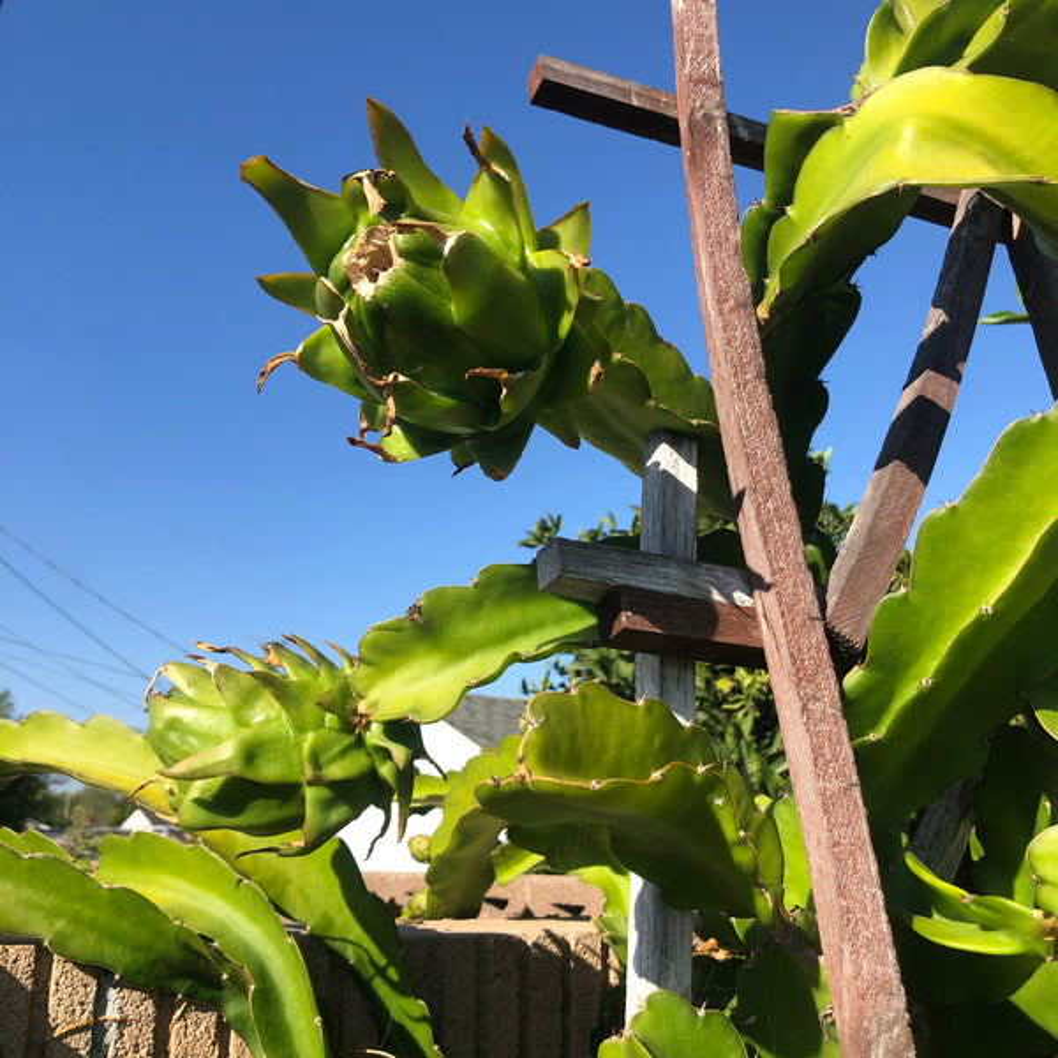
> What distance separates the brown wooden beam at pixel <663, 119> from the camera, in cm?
Approx. 106 cm
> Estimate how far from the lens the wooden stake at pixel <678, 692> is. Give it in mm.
Approx. 971 mm
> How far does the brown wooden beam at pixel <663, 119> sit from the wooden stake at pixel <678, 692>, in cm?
Approx. 38 cm
